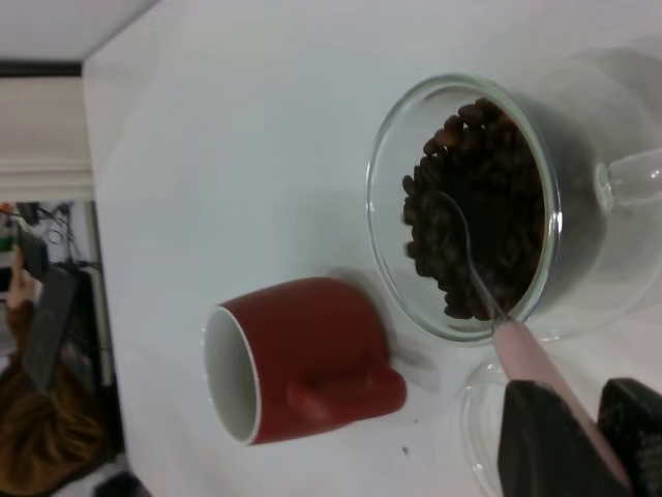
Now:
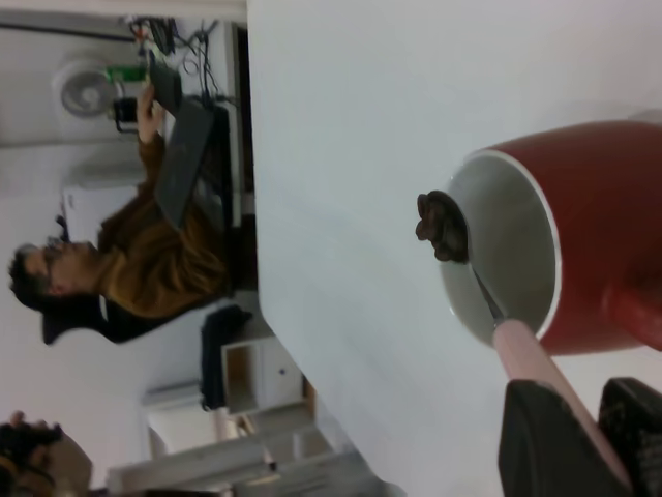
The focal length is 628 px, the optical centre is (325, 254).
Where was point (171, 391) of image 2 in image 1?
out of view
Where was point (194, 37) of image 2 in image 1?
[57, 210]
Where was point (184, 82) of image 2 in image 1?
[50, 250]
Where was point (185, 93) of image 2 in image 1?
[51, 261]
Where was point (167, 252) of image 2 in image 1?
[40, 420]
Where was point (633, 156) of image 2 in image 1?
[305, 303]
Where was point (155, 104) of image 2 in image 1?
[25, 273]
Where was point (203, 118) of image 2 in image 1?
[68, 283]
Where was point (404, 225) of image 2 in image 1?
hidden
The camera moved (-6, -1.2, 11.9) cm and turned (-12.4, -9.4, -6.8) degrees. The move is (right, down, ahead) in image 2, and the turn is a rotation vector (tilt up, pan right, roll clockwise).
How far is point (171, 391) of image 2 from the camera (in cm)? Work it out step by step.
Match in image 1: out of view, so can't triangulate
Estimated depth: about 341.6 cm
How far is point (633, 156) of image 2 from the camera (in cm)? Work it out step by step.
Match in image 1: (305, 303)
Lens distortion: small
Corrected for the turn = (305, 303) rotated by (12.4, 9.4, 6.8) degrees = (411, 170)
Shift in x = 411 - 633 = -222 px
Pixels from centre = 411 - 325 = 86 px
Depth = (focal length * move right - pixels from centre * move ahead) / shift = (628 * (-6) - 86 * 11.9) / (-222) = (-3768 - 1023.4) / (-222) = -4791.4 / (-222) = 21.6 cm
